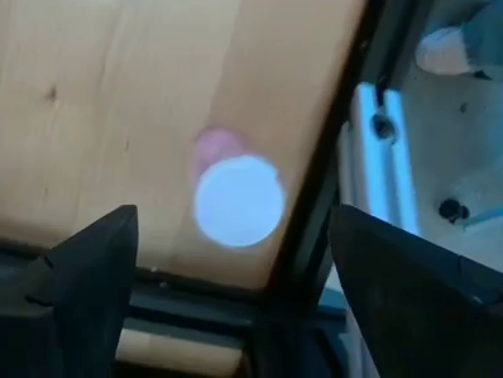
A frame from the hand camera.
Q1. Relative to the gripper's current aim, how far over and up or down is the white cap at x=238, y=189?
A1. 0.3 centimetres to the right, 0.4 centimetres up.

